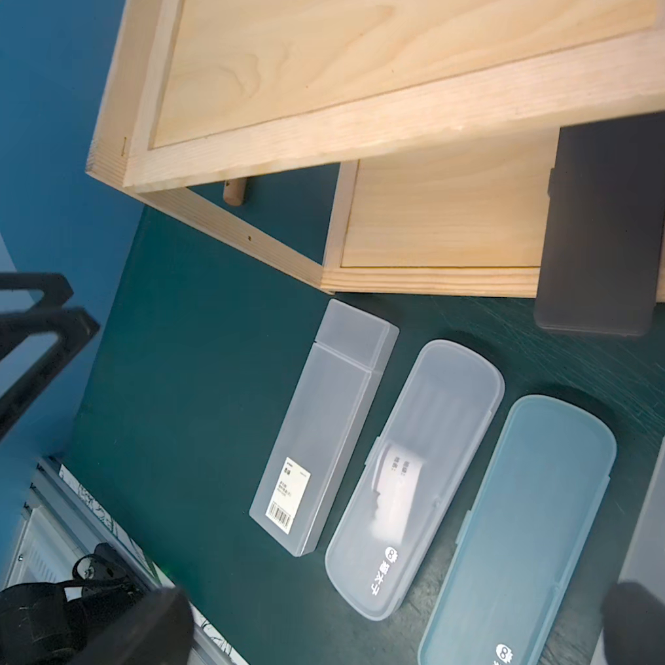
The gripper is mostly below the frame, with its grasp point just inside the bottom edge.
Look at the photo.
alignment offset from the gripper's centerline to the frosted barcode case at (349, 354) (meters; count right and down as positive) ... (-0.04, 0.08)
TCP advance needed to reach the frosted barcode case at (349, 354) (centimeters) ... 31
